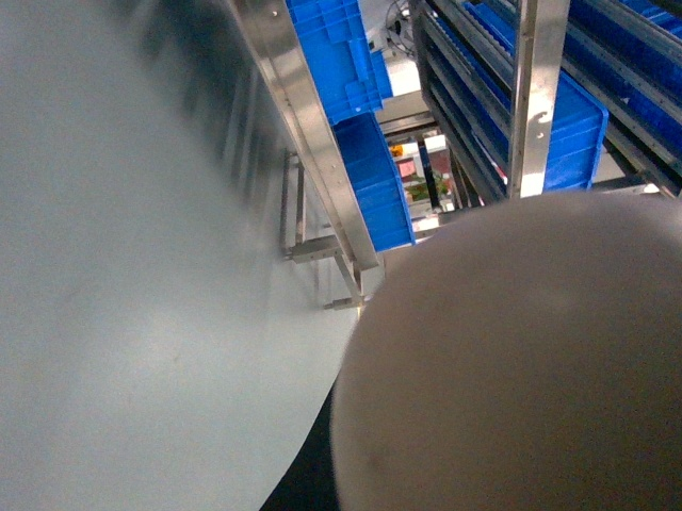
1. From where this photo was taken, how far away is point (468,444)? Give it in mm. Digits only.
71
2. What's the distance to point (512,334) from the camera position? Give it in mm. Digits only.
74
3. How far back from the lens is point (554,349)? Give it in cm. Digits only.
7.1
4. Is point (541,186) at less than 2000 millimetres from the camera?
Yes
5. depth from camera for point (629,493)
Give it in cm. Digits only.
6.3
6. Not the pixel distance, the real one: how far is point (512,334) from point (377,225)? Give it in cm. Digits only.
133.6
